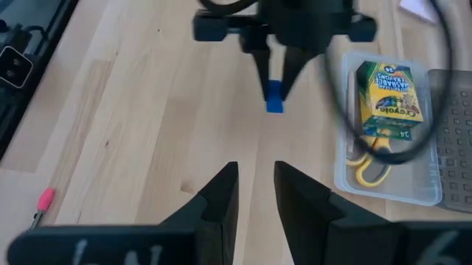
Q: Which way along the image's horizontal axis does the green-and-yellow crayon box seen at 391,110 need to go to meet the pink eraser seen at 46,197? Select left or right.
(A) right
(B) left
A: B
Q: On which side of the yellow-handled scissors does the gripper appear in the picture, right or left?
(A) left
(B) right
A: A
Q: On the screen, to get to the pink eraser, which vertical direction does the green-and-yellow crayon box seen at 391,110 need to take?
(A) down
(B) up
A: A
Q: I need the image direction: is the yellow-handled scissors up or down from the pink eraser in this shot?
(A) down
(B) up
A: B
